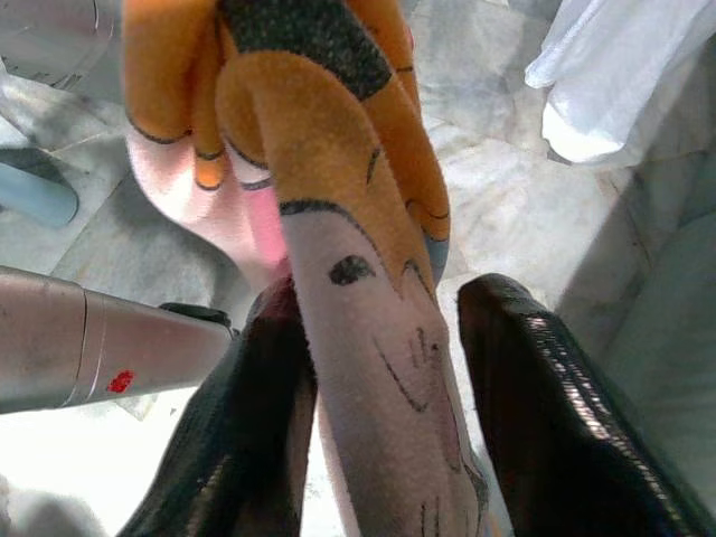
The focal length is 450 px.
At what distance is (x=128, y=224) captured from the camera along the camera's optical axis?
0.827 m

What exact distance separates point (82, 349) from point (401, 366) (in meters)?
0.296

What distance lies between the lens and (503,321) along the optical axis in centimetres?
7.5

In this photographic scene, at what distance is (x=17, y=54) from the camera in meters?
0.310

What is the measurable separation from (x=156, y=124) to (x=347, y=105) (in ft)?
0.122

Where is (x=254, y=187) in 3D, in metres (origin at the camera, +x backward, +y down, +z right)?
(-0.080, -0.013, -0.018)

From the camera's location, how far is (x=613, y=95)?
718 mm

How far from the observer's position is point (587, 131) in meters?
0.796

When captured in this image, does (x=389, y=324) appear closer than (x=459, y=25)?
Yes

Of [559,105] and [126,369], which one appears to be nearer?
[126,369]

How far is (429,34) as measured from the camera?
0.906m

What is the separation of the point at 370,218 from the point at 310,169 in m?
0.011

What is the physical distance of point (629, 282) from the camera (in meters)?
0.808

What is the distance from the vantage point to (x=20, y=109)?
35.51 inches

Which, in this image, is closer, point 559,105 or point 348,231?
point 348,231

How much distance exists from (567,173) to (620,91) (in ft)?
0.570

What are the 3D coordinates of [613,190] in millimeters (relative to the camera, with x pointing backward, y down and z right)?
(-841, -134, 480)

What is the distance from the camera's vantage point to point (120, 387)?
0.328 m

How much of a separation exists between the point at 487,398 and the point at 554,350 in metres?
0.023

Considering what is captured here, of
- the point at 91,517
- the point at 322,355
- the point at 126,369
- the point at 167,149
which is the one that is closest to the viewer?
the point at 322,355

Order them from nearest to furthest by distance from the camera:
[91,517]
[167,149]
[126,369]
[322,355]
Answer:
[322,355]
[167,149]
[126,369]
[91,517]

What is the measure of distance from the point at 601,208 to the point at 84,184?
97.4 centimetres

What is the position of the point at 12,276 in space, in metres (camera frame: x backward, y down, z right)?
(-0.265, 0.009, -0.203)
